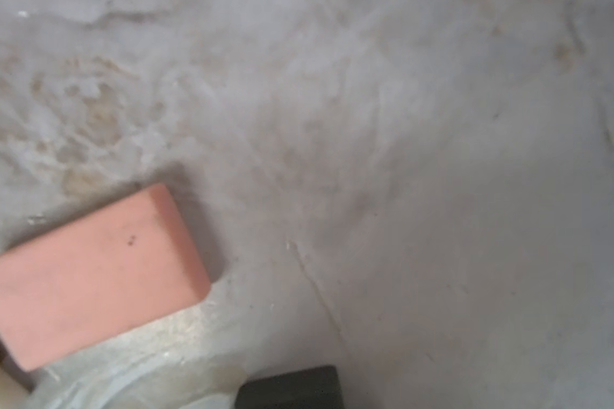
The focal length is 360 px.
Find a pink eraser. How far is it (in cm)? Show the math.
Location: (112, 271)
Opposite edges: (64, 226), (113, 336)
Size in pixels = √((113 - 64)² + (336 - 226)²) = 120 px
Real size ≈ 2.4 cm
Depth = focal length × real size / size in pixels = 360 × 2.4 / 120 = 7.2 cm
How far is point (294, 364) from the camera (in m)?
0.092
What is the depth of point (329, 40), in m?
0.074
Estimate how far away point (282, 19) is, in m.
0.073
